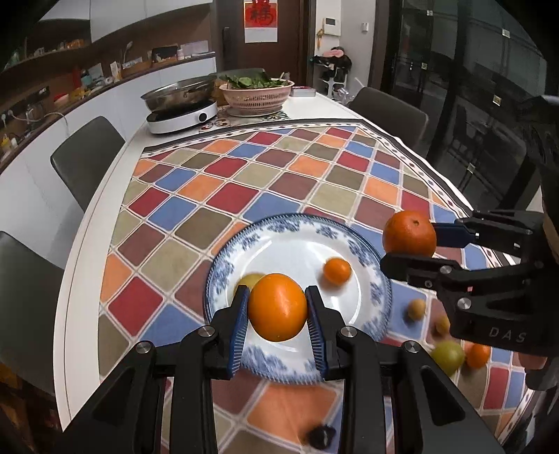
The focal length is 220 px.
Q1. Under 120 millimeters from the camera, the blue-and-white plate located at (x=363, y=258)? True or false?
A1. false

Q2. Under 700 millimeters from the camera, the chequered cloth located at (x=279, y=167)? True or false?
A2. true

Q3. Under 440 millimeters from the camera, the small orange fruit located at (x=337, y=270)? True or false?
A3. true

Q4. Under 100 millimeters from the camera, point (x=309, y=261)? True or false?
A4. false

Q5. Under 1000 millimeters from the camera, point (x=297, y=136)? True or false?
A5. true

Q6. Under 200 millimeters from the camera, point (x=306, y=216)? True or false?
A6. false

